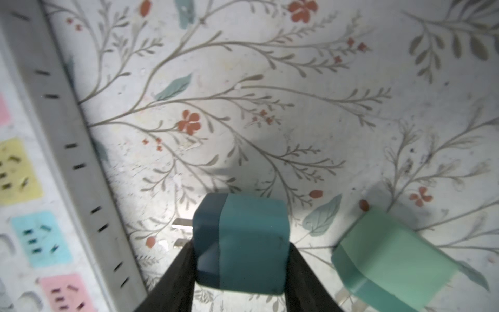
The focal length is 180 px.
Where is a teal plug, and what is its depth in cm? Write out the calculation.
Pixel: (240, 224)
Opposite edges: (193, 238), (289, 247)
Size in the image = sqrt((289 - 193)^2 + (247 - 238)^2) = 96 px
Physical size ≈ 4.5 cm
Distance = focal length * physical size / size in the image = 180 * 4.5 / 96 = 8.4 cm
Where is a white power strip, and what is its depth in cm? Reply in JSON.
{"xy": [42, 103], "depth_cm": 10.2}
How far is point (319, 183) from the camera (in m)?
0.114
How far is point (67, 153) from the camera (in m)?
0.108
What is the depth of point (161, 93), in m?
0.114
